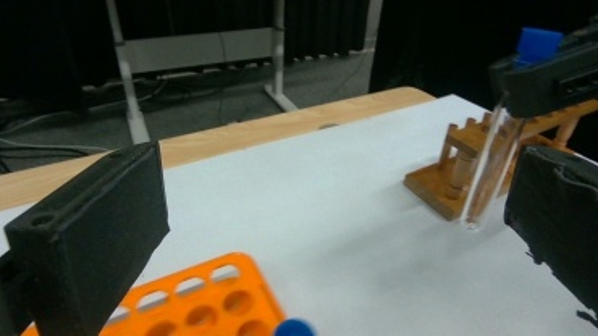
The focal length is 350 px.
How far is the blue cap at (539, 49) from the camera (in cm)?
16.4
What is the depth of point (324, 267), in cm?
29.7
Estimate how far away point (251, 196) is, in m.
0.367
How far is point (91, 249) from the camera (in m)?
0.061
